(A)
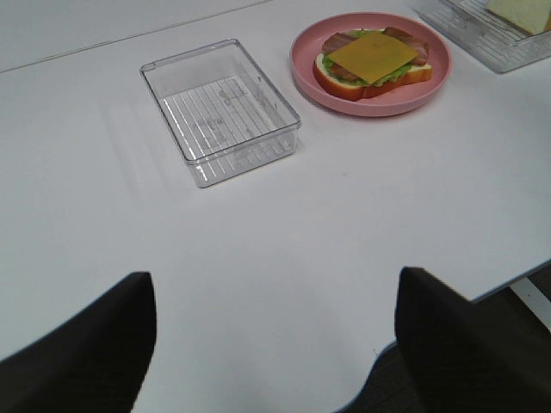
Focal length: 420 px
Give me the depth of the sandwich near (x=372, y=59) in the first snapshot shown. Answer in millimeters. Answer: ~552 mm
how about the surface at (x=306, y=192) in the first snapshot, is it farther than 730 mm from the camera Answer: No
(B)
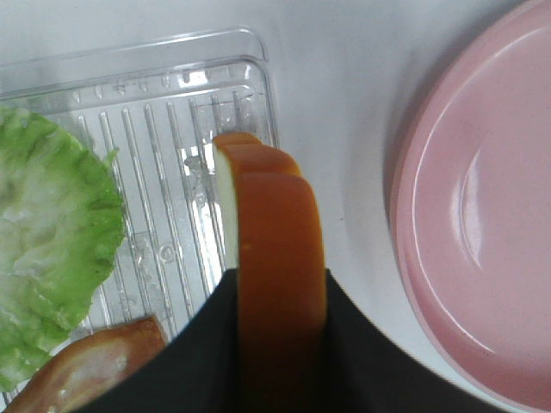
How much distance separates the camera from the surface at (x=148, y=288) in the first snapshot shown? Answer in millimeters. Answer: ~113 mm
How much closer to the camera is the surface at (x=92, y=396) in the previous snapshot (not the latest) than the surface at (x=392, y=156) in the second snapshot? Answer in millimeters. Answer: 138 mm
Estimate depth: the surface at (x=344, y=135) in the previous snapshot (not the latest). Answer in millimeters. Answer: ~511 mm
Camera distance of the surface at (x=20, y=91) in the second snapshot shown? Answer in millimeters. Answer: ~208 mm
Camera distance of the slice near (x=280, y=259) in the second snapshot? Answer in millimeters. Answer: ~88 mm
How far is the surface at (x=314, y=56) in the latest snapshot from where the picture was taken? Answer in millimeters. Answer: ~210 mm
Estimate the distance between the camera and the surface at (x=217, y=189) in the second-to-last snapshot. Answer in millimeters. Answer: ~465 mm
